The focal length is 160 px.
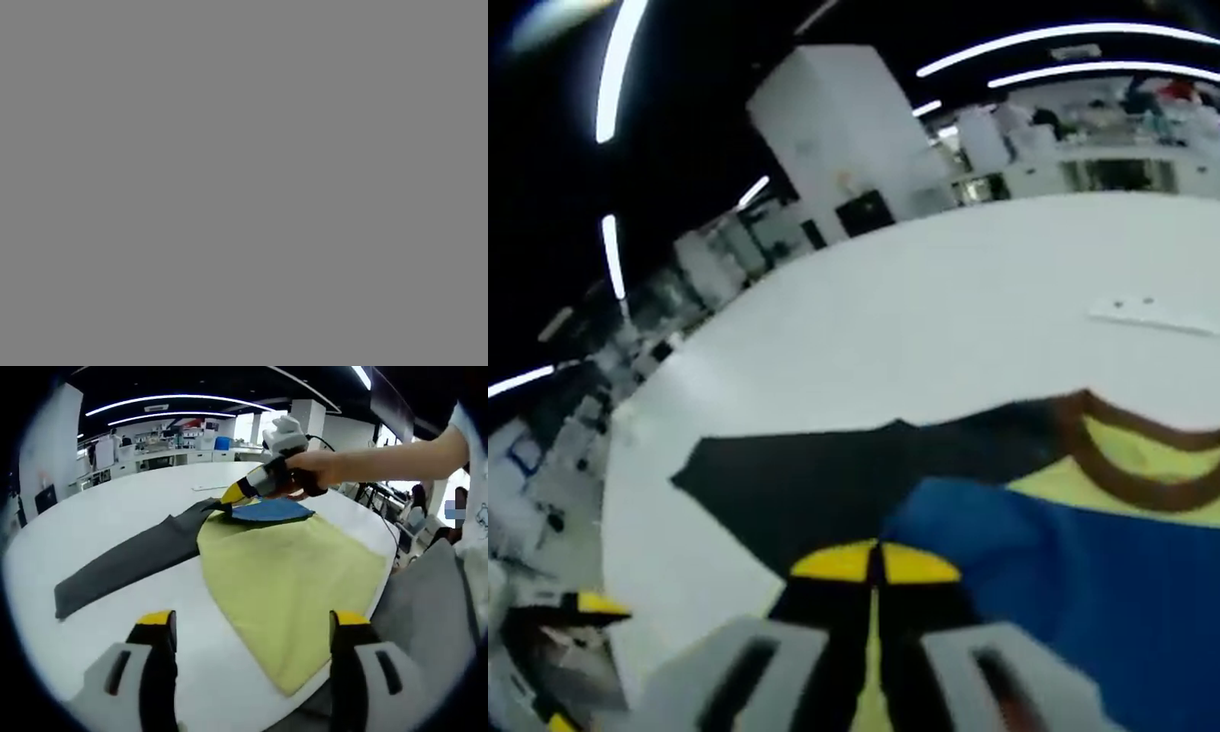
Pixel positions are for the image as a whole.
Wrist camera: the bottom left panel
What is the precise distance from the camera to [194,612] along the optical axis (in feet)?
0.579

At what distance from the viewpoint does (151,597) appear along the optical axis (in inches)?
7.09

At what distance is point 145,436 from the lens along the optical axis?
153.24 inches

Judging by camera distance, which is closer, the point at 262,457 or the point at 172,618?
the point at 172,618

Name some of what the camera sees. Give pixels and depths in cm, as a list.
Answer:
- white worktop (114,511): 35.9 cm

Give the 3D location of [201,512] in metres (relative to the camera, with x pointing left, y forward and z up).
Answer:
(0.119, 0.370, 0.081)

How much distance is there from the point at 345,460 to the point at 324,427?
5.680 meters

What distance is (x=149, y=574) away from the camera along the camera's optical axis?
20.9 cm

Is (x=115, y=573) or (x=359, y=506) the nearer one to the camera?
(x=115, y=573)

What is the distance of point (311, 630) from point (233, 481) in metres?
0.622

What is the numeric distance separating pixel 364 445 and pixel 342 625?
531.8 cm

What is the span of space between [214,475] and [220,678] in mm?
789

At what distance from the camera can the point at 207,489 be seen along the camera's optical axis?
0.532 metres

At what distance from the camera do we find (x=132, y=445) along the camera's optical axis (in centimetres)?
144.8

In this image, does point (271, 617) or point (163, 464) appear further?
point (163, 464)

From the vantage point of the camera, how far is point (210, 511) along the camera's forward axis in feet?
1.261

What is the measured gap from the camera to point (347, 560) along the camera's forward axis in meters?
0.294

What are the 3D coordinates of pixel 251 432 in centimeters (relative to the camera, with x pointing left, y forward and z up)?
(-0.4, 548.8, 468.1)
